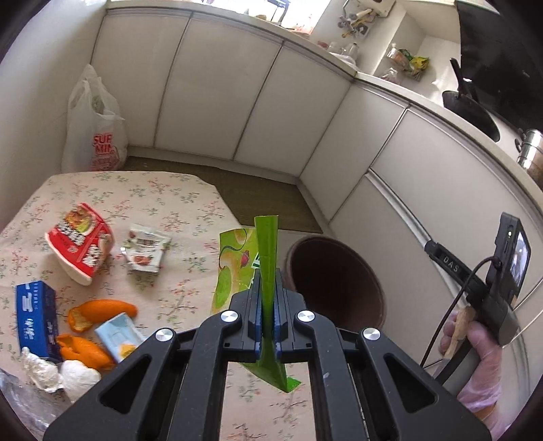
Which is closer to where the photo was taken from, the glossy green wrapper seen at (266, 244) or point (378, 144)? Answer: glossy green wrapper seen at (266, 244)
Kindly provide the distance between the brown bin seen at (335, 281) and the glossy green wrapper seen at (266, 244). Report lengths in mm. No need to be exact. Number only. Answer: 499
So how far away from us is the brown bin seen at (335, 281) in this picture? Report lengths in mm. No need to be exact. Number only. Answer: 528
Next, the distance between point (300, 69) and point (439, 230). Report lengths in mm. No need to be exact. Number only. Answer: 837
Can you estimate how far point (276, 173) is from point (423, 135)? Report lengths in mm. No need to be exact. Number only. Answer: 796
